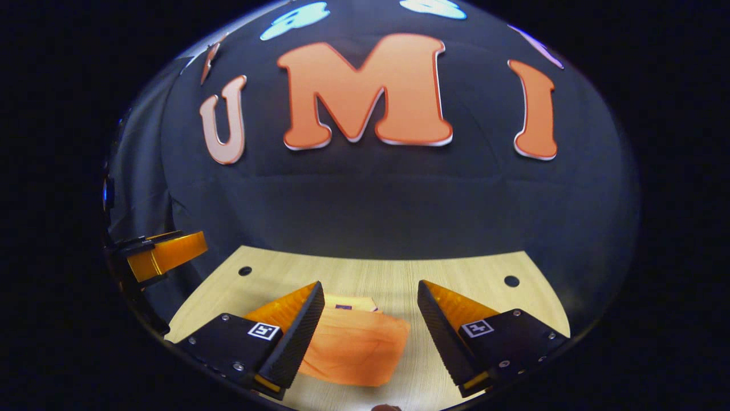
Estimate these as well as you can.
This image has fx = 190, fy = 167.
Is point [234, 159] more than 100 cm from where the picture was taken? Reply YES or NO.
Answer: NO
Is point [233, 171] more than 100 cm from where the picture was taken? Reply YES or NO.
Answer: NO
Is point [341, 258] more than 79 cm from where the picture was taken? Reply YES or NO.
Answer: NO
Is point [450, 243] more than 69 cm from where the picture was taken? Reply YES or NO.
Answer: NO
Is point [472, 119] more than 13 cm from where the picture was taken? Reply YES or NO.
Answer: YES
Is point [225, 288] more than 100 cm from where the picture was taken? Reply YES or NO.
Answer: NO
